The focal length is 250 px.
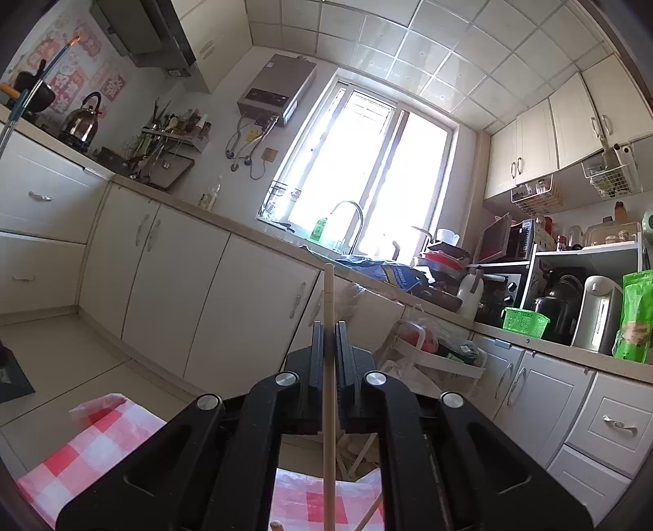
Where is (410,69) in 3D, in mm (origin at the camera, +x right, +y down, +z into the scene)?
(628, -1439, 1345)

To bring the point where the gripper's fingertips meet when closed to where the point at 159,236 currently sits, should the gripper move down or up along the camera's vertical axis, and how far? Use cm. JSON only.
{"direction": "up", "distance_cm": 15.7}

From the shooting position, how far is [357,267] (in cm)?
112.4

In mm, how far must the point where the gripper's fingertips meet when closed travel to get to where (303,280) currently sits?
807

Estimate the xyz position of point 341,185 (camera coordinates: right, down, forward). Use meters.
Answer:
(0.116, -0.543, 1.637)

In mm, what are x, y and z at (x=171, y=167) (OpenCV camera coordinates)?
(-980, -630, 1303)

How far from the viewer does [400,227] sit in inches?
64.56

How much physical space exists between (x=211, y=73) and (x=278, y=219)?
4.083ft

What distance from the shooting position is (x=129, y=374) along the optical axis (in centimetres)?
76.7

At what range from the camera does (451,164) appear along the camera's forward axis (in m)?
1.609

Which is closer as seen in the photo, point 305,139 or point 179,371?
point 179,371

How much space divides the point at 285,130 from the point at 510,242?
156.7 centimetres

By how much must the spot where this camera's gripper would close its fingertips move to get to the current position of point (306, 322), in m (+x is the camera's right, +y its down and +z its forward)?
(-0.068, 0.177, 0.794)

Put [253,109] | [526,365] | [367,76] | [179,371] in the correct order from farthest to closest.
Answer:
1. [367,76]
2. [253,109]
3. [179,371]
4. [526,365]

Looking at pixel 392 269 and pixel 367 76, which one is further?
pixel 367 76

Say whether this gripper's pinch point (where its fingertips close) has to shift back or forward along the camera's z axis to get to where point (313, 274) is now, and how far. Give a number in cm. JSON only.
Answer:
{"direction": "forward", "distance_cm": 80.7}

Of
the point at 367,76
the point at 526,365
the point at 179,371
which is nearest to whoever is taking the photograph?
the point at 526,365

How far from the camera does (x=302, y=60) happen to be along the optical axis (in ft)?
4.439

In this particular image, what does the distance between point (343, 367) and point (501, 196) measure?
5.913ft

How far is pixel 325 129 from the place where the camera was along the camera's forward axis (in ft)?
5.420

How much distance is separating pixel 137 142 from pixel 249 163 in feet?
2.844

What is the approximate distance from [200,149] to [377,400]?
1.762m

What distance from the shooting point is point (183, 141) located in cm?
128.3

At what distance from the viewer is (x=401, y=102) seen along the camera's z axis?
5.596ft

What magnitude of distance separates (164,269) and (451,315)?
1238 millimetres

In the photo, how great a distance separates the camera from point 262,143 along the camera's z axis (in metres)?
1.478
